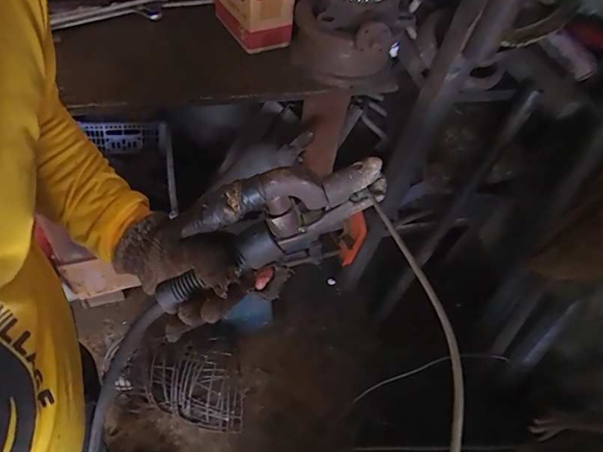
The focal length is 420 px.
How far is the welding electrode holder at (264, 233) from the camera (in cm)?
35.5
